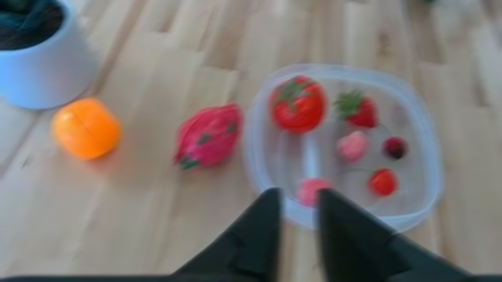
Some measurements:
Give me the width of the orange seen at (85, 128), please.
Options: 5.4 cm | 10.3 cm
5.4 cm
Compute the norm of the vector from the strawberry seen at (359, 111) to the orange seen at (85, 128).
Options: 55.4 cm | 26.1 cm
26.1 cm
